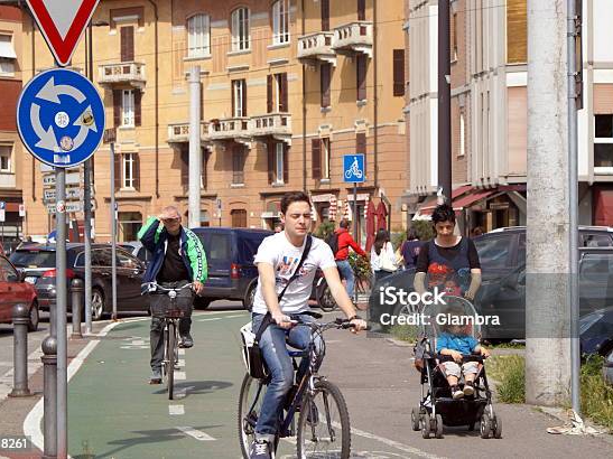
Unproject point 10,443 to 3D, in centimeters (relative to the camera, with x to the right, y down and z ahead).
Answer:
(-227, 164, 1140)

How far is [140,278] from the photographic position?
32.0 meters

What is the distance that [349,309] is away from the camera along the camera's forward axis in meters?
9.26

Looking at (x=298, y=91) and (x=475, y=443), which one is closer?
(x=475, y=443)

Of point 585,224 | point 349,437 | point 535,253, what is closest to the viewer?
point 349,437

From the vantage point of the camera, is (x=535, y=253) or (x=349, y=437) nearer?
(x=349, y=437)

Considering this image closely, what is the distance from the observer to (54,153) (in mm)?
9701

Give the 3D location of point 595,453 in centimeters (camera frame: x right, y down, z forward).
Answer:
(210, 163, 1081)

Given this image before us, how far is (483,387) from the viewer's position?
11.9 meters

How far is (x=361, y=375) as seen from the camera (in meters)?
17.2

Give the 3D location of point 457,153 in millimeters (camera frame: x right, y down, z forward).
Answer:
(4751, -2375, 46724)

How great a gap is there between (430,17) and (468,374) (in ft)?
126

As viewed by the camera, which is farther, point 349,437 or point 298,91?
point 298,91

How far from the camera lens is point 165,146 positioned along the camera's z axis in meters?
73.8

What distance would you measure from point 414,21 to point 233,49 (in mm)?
20307

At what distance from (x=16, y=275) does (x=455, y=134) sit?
23.4 m

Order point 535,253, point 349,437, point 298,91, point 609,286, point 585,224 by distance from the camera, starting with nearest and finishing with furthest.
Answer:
point 349,437 → point 535,253 → point 609,286 → point 585,224 → point 298,91

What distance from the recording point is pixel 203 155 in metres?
72.6

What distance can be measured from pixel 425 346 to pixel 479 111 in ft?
104

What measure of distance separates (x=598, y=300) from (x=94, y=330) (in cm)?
977

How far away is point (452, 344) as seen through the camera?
1210 centimetres

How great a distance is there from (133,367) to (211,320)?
442 inches

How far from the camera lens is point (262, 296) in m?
9.45
